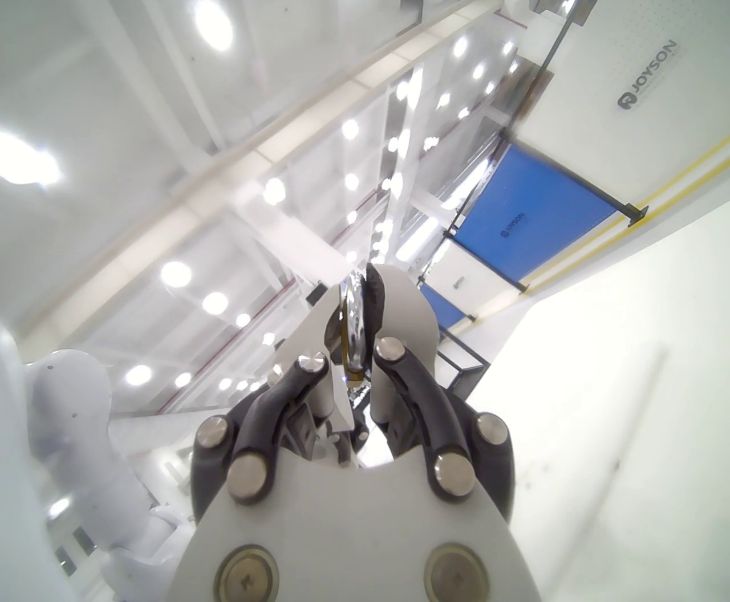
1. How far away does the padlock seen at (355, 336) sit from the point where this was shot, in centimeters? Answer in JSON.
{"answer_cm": 11.6}
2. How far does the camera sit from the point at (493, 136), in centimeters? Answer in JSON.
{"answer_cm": 647.6}
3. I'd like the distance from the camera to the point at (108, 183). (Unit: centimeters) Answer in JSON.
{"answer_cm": 277.5}
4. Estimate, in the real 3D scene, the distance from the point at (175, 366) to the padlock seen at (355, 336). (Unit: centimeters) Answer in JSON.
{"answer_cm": 628.1}
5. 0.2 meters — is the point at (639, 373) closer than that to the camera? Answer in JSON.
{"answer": false}
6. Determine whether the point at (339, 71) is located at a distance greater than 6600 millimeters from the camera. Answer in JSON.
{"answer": false}
